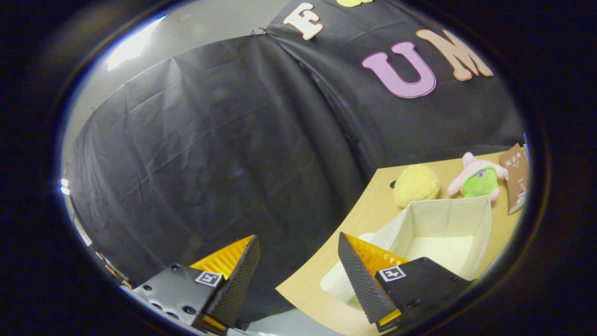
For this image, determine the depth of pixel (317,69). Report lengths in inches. 31.1 in
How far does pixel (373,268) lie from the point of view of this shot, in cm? 7.1 cm
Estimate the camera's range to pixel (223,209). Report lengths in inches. 21.4 in
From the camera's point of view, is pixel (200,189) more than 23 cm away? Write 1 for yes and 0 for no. 1
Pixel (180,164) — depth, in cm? 48.7 cm
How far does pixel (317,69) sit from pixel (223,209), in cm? 98.7 cm
